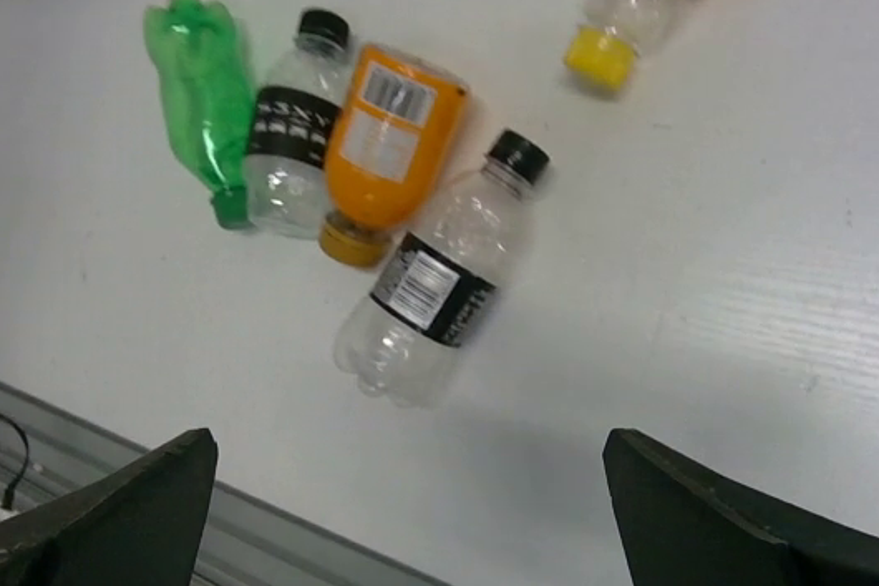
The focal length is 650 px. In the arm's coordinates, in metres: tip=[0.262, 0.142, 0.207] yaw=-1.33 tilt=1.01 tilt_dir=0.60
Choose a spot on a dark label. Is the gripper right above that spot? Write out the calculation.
Dark label: pixel (432, 294)
Spot straight below the gripper: (613, 414)
Gap right in the picture ≈ -0.077 m
Gap up in the picture ≈ 0.061 m
Picture right, in the arm's axes = (cos(yaw), sin(yaw)) = (cos(-1.33), sin(-1.33)) = (0.238, -0.971)
Picture up, in the arm's axes = (-sin(yaw), cos(yaw)) = (0.971, 0.238)
Move = gap right × picture right + gap up × picture up = -0.077 × (0.238, -0.971) + 0.061 × (0.971, 0.238) = (0.041, 0.089) m
Target = tip + move = (0.262, 0.142) + (0.041, 0.089) = (0.303, 0.231) m
Distance to move = √(0.041² + 0.089²) = 0.098 m
Lined up (within 0.02 m)? 0.098 ≥ 0.02, so no
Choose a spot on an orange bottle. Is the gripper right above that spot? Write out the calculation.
Orange bottle: pixel (405, 105)
Spot straight below the gripper: (613, 414)
Gap right in the picture ≈ -0.084 m
Gap up in the picture ≈ 0.157 m
Picture right, in the arm's axes = (cos(yaw), sin(yaw)) = (cos(-1.33), sin(-1.33)) = (0.238, -0.971)
Picture up, in the arm's axes = (-sin(yaw), cos(yaw)) = (0.971, 0.238)
Move = gap right × picture right + gap up × picture up = -0.084 × (0.238, -0.971) + 0.157 × (0.971, 0.238) = (0.132, 0.119) m
Target = tip + move = (0.262, 0.142) + (0.132, 0.119) = (0.394, 0.261) m
Distance to move = √(0.132² + 0.119²) = 0.178 m
Lined up (within 0.02 m)? 0.178 ≥ 0.02, so no
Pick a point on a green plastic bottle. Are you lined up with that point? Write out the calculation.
Green plastic bottle: pixel (193, 34)
Spot straight below the gripper: (613, 414)
Gap right in the picture ≈ -0.255 m
Gap up in the picture ≈ 0.251 m
Picture right, in the arm's axes = (cos(yaw), sin(yaw)) = (cos(-1.33), sin(-1.33)) = (0.238, -0.971)
Picture up, in the arm's axes = (-sin(yaw), cos(yaw)) = (0.971, 0.238)
Move = gap right × picture right + gap up × picture up = -0.255 × (0.238, -0.971) + 0.251 × (0.971, 0.238) = (0.183, 0.307) m
Target = tip + move = (0.262, 0.142) + (0.183, 0.307) = (0.445, 0.449) m
Distance to move = √(0.183² + 0.307²) = 0.357 m
Lined up (within 0.02 m)? 0.357 ≥ 0.02, so no
